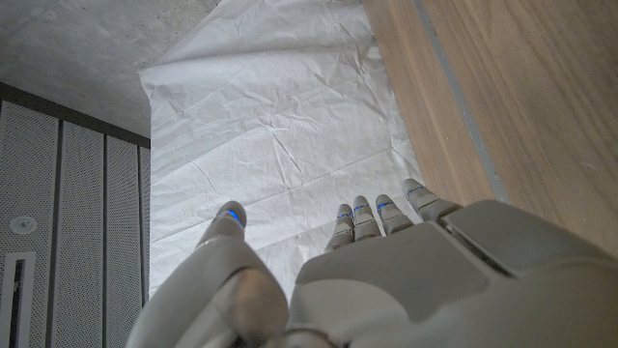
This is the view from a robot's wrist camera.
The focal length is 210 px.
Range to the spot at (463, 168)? 30.3 centimetres
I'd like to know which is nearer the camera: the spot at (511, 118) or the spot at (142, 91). the spot at (511, 118)
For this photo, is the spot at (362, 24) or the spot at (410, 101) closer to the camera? the spot at (410, 101)
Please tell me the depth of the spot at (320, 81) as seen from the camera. 59.8 centimetres
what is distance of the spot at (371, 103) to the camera 56.1 centimetres
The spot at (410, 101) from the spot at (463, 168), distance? 19.7 centimetres
